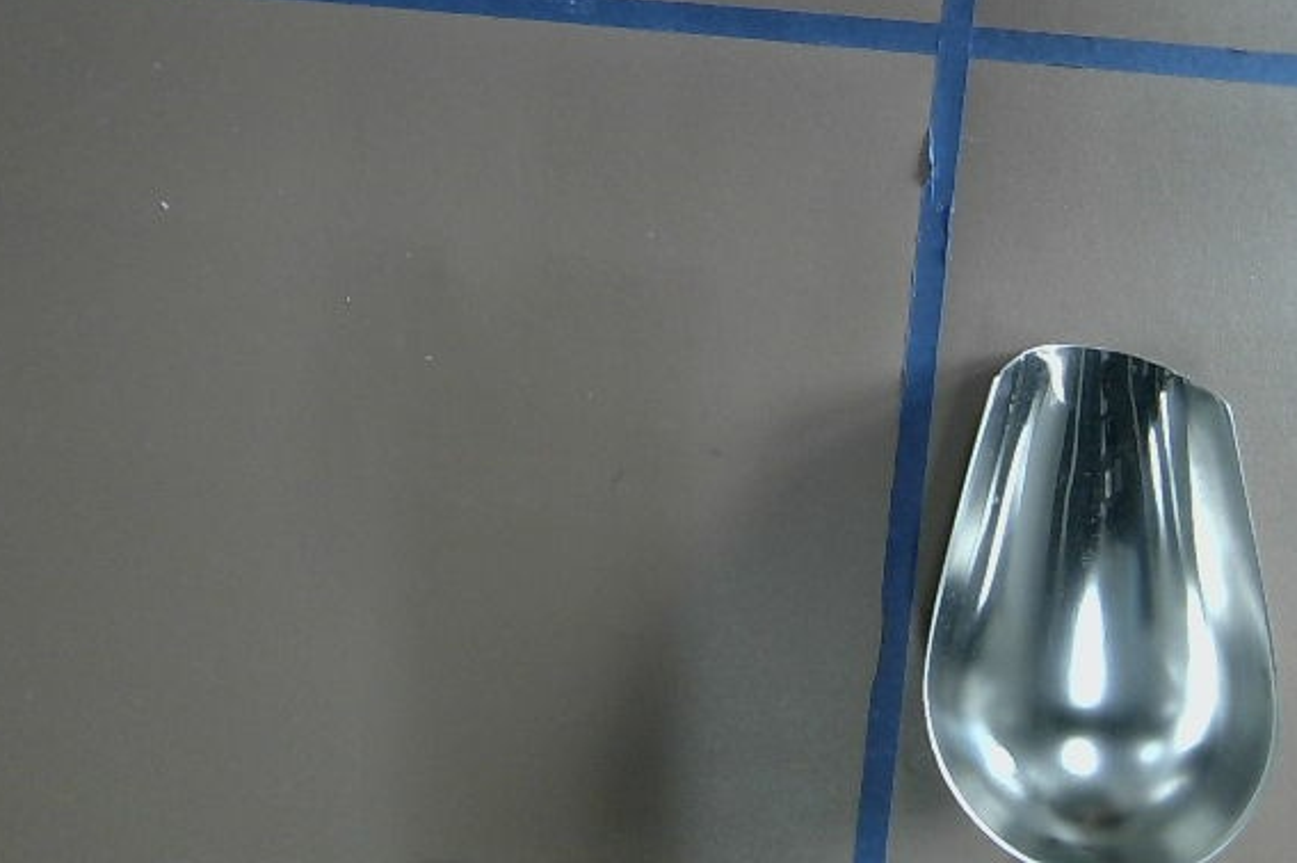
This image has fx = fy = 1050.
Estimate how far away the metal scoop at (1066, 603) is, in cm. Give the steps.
Real size ≈ 9.6 cm
Edges: (935, 603), (1263, 603)
Apparent size = 1263 - 935 = 328 px
Depth = focal length * real size / apparent size = 1050 * 9.6 / 328 = 30.7 cm
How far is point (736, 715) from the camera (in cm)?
33.9
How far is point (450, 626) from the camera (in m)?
0.343
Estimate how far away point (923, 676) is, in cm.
33.5
